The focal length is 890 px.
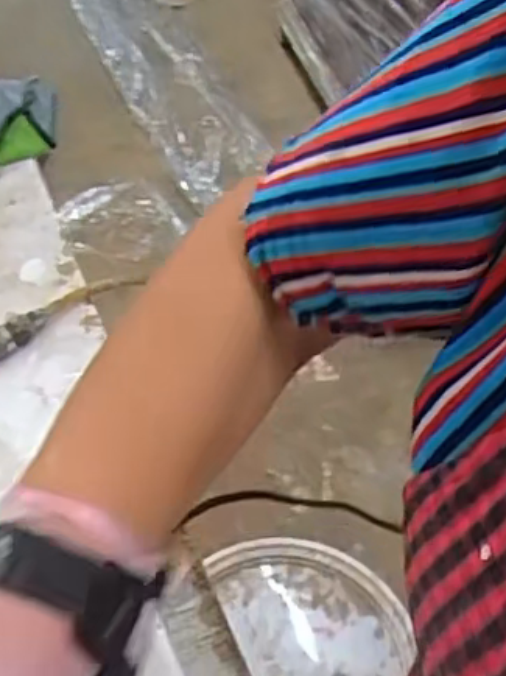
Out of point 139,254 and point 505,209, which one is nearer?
point 505,209

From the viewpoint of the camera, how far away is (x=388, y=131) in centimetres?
29.1

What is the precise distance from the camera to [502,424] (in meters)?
0.278

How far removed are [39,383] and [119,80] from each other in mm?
1279

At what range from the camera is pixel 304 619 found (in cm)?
96.8

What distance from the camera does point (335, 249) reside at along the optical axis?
31.8cm

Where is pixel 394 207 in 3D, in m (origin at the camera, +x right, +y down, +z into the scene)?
(0.046, -0.042, 0.291)

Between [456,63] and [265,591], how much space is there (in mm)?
805

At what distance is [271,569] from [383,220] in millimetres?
758

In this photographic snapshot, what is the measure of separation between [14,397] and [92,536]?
0.388m

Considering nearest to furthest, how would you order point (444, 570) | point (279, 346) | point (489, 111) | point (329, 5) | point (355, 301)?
point (489, 111) < point (444, 570) < point (355, 301) < point (279, 346) < point (329, 5)

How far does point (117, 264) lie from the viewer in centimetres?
158.7

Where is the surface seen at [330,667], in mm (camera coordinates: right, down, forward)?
(81, 344, 939)

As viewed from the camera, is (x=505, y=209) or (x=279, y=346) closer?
(x=505, y=209)

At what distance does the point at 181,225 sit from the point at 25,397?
99.9cm

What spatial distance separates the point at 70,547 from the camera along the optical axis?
318 millimetres

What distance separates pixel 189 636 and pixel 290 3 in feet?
4.735

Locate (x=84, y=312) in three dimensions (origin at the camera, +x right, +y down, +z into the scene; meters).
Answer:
(-0.136, -0.021, 0.720)

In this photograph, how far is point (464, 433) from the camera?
0.295 metres

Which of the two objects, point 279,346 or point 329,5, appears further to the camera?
point 329,5

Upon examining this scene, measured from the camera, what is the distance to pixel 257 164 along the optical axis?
5.479 feet

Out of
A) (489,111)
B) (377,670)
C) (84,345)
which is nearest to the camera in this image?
(489,111)

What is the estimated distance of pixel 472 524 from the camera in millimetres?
284
